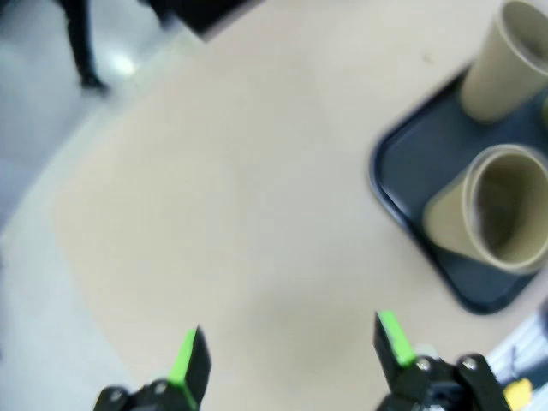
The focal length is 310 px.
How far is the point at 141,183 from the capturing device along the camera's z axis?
41.3 cm

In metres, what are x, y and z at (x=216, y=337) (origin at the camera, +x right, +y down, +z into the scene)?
(-0.074, 0.162, 0.372)

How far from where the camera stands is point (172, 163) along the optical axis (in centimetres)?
40.3

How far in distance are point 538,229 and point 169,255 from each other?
0.410 metres

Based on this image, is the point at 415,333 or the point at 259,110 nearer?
the point at 415,333

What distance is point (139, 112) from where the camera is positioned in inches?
16.80

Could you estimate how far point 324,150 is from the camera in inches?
14.08

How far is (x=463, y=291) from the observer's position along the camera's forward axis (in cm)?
30.4

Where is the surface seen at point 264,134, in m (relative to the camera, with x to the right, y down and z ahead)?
(-0.012, -0.093, 0.376)

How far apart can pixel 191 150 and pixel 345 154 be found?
0.198 meters

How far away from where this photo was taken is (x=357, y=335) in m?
0.334

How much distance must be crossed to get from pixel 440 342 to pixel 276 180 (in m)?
0.279

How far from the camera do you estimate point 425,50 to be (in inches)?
13.20

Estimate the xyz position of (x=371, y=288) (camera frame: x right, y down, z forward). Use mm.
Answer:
(110, 89, 334)

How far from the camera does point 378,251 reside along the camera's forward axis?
0.335m

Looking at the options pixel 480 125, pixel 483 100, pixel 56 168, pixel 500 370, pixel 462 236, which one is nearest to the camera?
pixel 462 236

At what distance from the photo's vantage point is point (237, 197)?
378mm

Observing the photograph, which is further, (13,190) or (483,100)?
(13,190)

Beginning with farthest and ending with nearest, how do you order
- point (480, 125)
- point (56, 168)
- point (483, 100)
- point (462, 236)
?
point (56, 168) > point (480, 125) > point (483, 100) > point (462, 236)

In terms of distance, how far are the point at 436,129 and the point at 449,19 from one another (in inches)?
7.11

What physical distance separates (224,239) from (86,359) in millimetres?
1308

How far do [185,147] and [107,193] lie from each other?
0.148 metres

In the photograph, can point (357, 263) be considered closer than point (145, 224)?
Yes
